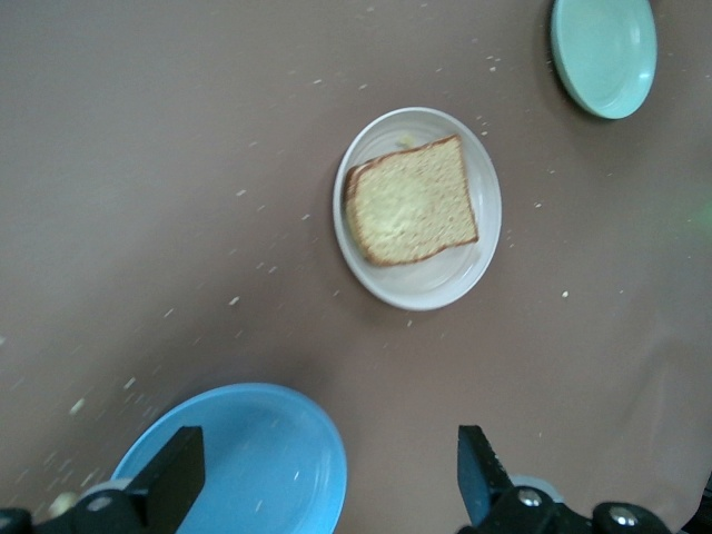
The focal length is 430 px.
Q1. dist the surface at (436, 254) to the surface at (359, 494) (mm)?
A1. 258 millimeters

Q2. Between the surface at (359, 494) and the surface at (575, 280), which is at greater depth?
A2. The surface at (575, 280)

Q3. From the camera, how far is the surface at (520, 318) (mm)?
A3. 525 millimeters

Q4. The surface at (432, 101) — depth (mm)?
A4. 454 millimeters

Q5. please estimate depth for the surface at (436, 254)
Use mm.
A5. 454 millimeters

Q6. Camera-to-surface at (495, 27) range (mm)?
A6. 489 millimeters

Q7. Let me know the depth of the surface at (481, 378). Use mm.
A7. 501 millimeters

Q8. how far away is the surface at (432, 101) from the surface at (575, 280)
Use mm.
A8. 307 millimeters

